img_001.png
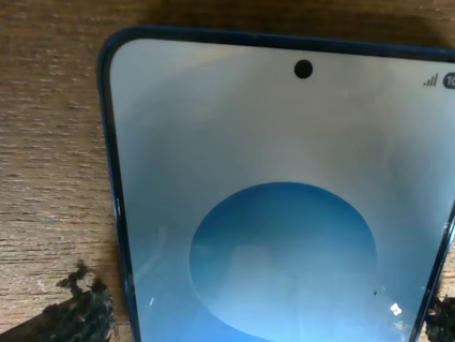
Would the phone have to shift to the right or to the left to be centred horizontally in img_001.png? left
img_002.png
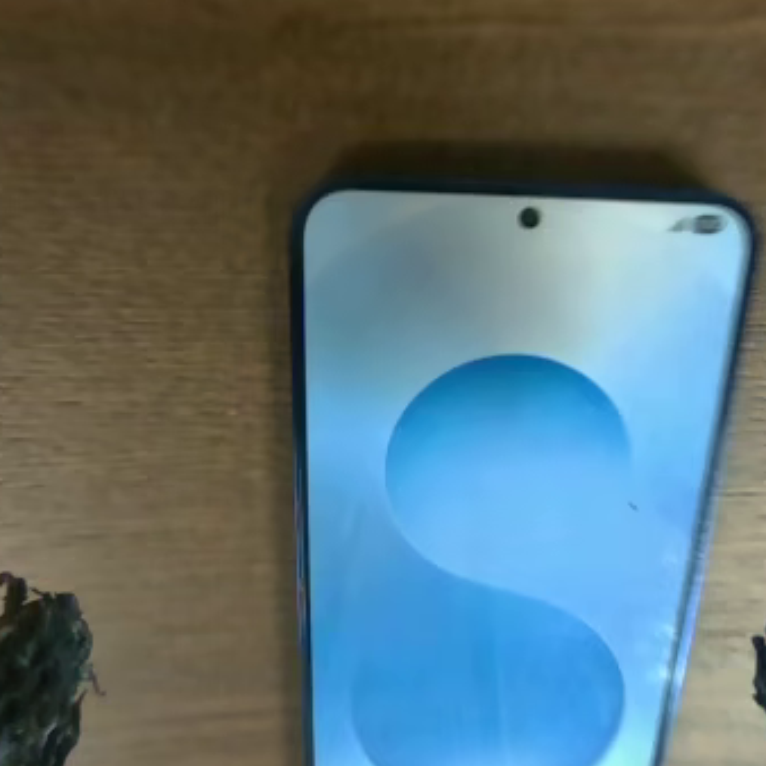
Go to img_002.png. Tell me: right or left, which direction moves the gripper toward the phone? right
